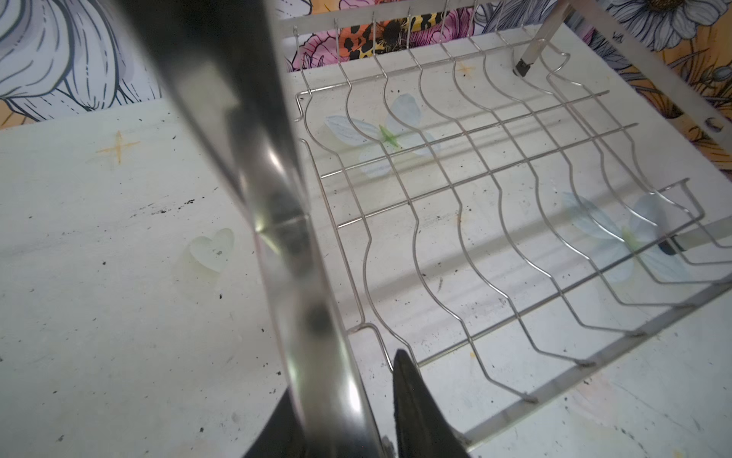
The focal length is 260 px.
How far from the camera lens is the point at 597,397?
18.2 cm

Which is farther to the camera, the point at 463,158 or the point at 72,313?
the point at 463,158

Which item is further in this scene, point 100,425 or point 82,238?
point 82,238

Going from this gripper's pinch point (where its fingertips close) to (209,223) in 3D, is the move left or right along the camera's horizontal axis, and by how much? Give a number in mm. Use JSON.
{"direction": "left", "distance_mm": 122}

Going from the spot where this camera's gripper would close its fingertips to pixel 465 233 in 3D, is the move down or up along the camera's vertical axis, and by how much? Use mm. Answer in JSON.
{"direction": "up", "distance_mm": 41}

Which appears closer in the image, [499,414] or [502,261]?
[499,414]

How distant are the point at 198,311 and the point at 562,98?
435mm

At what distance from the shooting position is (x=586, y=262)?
8.69 inches

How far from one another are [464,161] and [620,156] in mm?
181

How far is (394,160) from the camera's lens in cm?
25.2

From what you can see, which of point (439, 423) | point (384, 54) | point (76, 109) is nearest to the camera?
point (439, 423)

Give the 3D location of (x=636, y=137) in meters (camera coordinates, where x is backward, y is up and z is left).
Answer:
(-0.293, 0.090, -0.320)

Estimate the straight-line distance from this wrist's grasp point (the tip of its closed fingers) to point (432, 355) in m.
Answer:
0.11

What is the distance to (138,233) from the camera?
20.3 cm

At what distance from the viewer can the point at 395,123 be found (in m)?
0.28

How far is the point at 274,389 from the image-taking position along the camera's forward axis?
17.0cm

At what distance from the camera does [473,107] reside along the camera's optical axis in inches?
11.51

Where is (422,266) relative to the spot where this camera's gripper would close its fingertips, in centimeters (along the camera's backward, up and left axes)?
(-11.4, 1.7, -5.3)

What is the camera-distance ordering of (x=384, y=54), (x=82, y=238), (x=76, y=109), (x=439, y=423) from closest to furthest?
(x=439, y=423) → (x=82, y=238) → (x=76, y=109) → (x=384, y=54)

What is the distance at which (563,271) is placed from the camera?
0.706ft

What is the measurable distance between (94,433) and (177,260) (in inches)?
4.06

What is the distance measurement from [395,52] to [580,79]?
0.802 ft

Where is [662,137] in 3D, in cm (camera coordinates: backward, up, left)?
(-29.7, 9.1, -35.3)

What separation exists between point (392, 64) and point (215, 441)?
374mm

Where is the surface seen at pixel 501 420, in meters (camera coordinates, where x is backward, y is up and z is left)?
(-0.172, -0.125, -0.097)

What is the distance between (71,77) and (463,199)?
1.201 feet

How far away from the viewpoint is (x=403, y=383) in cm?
7.6
